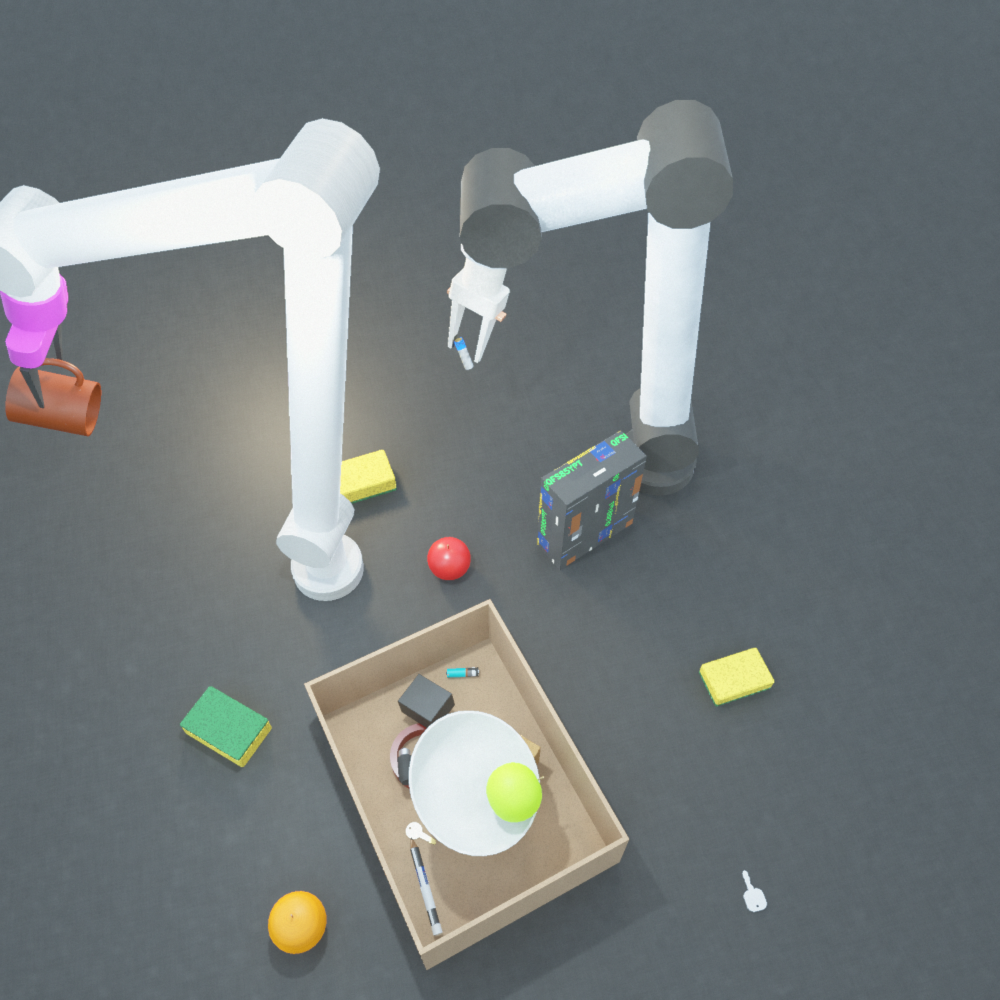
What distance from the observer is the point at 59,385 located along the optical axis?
54.61 inches

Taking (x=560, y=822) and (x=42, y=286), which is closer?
(x=42, y=286)

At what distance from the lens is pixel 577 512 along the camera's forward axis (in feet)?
4.853

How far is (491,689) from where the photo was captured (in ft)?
4.835

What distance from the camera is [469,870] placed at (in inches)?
51.99

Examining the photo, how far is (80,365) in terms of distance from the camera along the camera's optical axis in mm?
1862

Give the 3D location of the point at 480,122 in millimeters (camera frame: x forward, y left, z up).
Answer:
(2319, 48, 930)

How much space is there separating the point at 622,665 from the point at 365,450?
2.030 ft

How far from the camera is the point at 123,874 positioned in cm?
132.0

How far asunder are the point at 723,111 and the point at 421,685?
5.573ft

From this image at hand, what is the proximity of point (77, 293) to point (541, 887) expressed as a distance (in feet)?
5.028

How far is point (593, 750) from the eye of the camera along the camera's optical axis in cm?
142.2

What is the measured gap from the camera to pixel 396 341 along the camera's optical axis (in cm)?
190.0

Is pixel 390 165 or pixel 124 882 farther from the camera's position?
pixel 390 165

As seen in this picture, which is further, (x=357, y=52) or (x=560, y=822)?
(x=357, y=52)

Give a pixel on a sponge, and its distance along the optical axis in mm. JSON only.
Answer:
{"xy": [366, 477], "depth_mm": 1664}

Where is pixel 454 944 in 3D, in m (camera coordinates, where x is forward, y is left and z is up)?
(1.207, 0.058, -0.570)

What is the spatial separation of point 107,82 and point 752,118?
5.375 feet

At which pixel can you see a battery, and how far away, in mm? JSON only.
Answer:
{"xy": [462, 672], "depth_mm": 1475}
